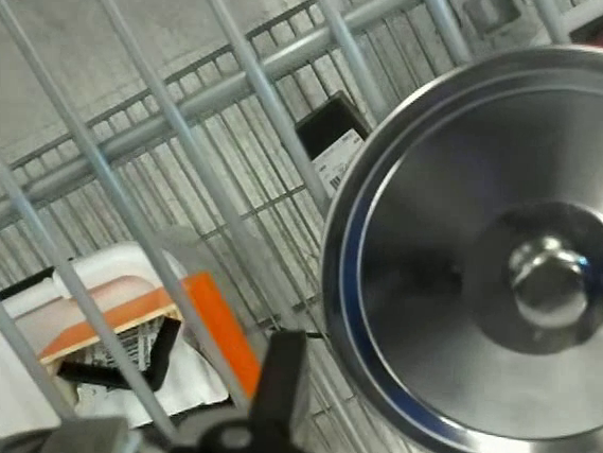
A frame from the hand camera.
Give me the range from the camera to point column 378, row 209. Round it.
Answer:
~18 cm
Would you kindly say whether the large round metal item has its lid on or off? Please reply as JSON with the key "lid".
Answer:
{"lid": "on"}
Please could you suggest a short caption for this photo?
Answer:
Household items in a wire basket
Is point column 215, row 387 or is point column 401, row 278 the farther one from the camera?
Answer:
point column 215, row 387
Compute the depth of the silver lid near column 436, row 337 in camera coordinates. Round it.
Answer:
~18 cm
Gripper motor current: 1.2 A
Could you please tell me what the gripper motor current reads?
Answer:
The gripper motor current reads 1.2 A.
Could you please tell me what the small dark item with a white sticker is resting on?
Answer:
It is resting on a metal wire rack or grid.
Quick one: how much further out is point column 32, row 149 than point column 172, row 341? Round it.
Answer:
~35 cm
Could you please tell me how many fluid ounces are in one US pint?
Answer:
16 US fluid ounces
